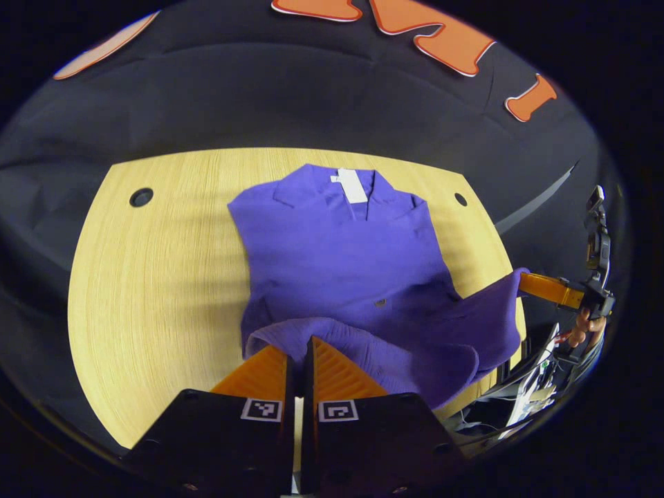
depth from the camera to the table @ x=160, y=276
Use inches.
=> 11.2 in.
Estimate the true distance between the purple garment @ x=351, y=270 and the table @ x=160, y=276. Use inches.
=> 13.0 in.
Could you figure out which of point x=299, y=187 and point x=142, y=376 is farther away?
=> Point x=299, y=187.
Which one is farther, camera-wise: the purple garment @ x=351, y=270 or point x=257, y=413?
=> The purple garment @ x=351, y=270.
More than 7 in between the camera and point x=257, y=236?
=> Yes.
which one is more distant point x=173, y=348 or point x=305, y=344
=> Point x=173, y=348.
